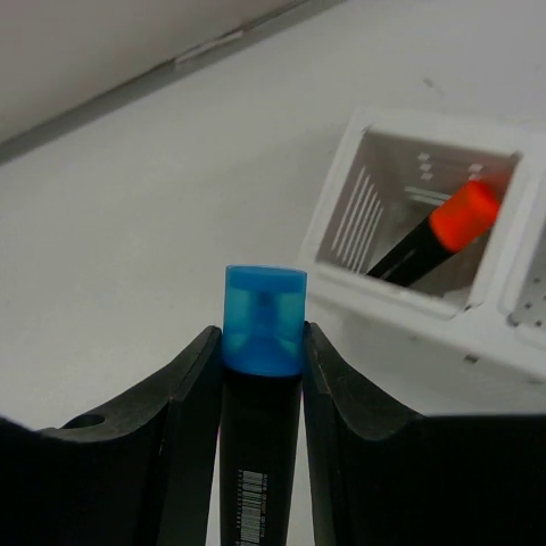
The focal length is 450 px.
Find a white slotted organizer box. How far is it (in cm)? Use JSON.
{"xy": [539, 300], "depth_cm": 28.1}
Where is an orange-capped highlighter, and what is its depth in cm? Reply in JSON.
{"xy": [468, 213], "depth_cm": 22.3}
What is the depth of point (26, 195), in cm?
51.4
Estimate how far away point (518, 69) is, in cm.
34.1
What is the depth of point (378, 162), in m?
0.247
